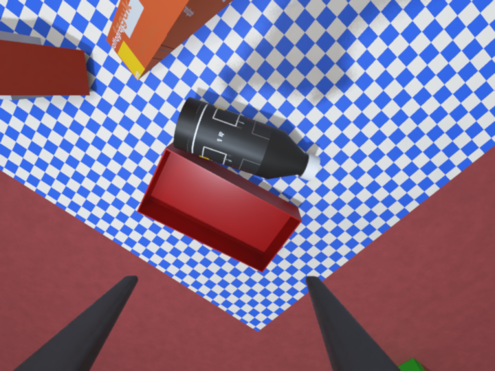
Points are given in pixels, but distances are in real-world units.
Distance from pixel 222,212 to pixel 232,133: 0.135m
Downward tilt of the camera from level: 67°
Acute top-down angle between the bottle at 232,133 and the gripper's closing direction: 19°
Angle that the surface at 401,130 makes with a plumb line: 90°
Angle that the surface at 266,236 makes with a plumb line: 90°
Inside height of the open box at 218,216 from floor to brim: 0.035m
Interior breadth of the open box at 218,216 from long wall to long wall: 0.092m
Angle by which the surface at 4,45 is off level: 58°
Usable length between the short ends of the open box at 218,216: 0.182m
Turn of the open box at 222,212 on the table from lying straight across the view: 30°
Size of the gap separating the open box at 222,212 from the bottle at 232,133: 0.005m
